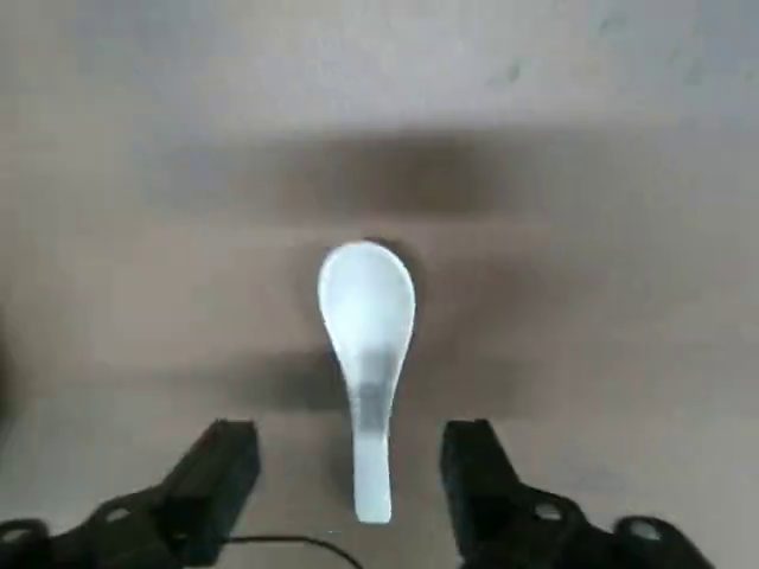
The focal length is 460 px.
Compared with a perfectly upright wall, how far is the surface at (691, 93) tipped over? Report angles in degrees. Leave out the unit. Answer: 90
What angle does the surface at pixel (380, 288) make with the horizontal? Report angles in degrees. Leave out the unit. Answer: 9
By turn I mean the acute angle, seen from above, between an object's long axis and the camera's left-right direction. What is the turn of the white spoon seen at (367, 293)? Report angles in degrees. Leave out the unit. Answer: 88
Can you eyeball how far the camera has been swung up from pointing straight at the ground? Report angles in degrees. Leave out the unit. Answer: 21
